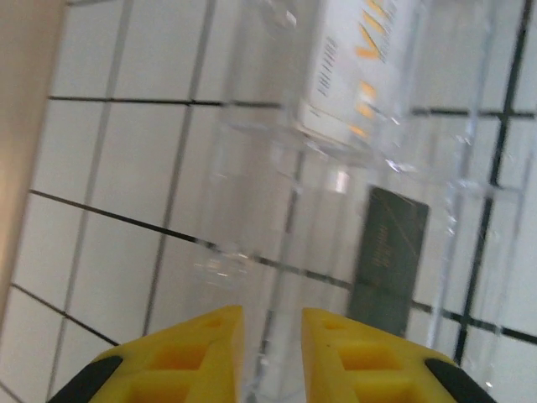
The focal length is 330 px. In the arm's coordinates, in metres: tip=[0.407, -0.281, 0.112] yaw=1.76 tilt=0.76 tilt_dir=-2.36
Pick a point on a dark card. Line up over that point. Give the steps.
Dark card: pixel (390, 253)
Going straight down, the gripper lands at: (357, 290)
Gap right in the image ≈ 0.027 m
Gap up in the image ≈ 0.019 m
Image right, in the arm's axes = (cos(yaw), sin(yaw)) = (cos(1.76), sin(1.76)) = (-0.188, 0.982)
Image up, in the arm's axes = (-sin(yaw), cos(yaw)) = (-0.982, -0.188)
Move = gap right * image right + gap up * image up = 0.027 * (-0.188, 0.982) + 0.019 * (-0.982, -0.188) = (-0.024, 0.023) m
Goal = tip + move = (0.407, -0.281) + (-0.024, 0.023) = (0.383, -0.258) m
Distance to move = sqrt((-0.024)^2 + 0.023^2) = 0.033 m
Lined up to begin with (within 0.02 m)? 0.033 >= 0.02, so no
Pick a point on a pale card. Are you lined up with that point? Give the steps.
Pale card: pixel (361, 68)
Going straight down, the gripper lands at: (357, 290)
Gap right in the image ≈ 0.024 m
Gap up in the image ≈ 0.083 m
Image right, in the arm's axes = (cos(yaw), sin(yaw)) = (cos(1.76), sin(1.76)) = (-0.188, 0.982)
Image up, in the arm's axes = (-sin(yaw), cos(yaw)) = (-0.982, -0.188)
Move = gap right * image right + gap up * image up = 0.024 * (-0.188, 0.982) + 0.083 * (-0.982, -0.188) = (-0.086, 0.008) m
Goal = tip + move = (0.407, -0.281) + (-0.086, 0.008) = (0.321, -0.273) m
Distance to move = sqrt((-0.086)^2 + 0.008^2) = 0.086 m
Lined up (within 0.02 m)? 0.086 >= 0.02, so no
